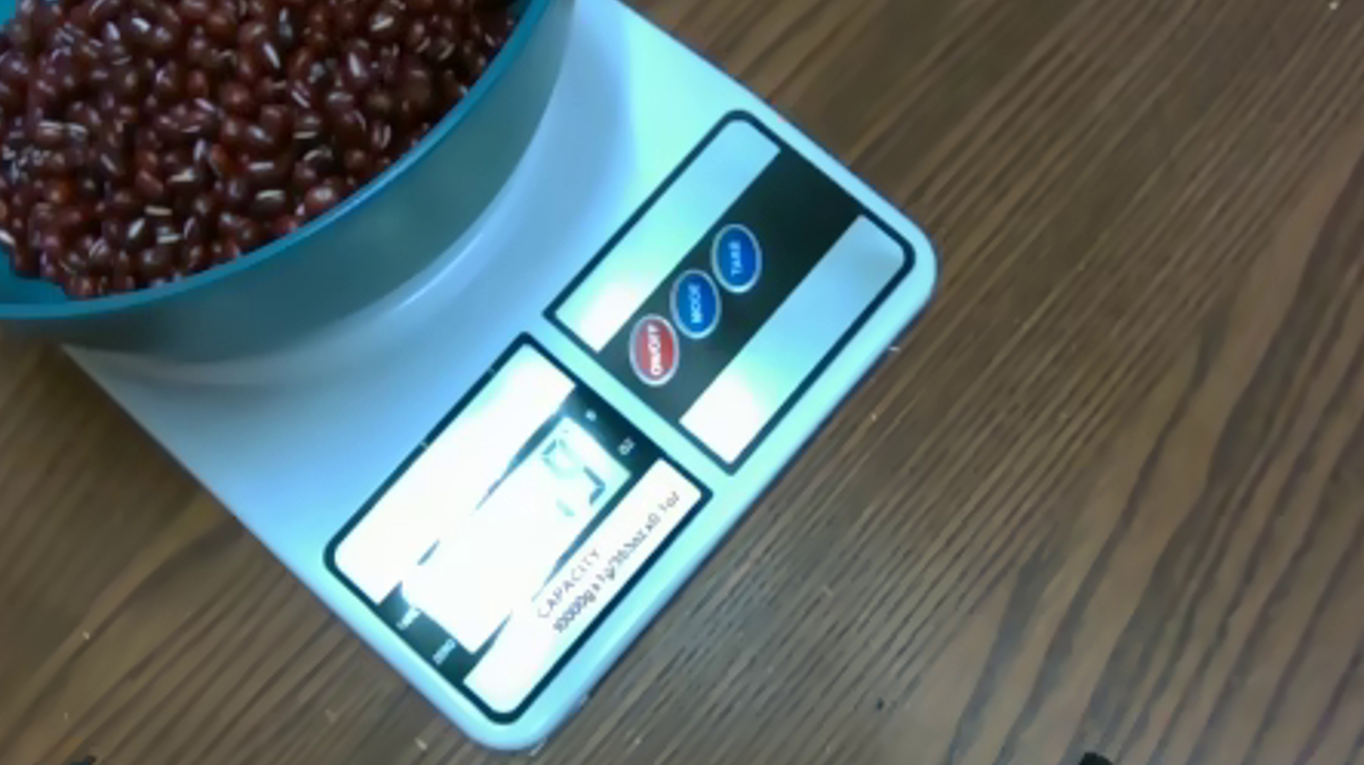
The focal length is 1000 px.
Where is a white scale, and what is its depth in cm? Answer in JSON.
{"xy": [496, 459], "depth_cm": 22.1}
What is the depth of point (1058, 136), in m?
0.247
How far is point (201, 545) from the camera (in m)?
0.243
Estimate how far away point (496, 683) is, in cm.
21.2
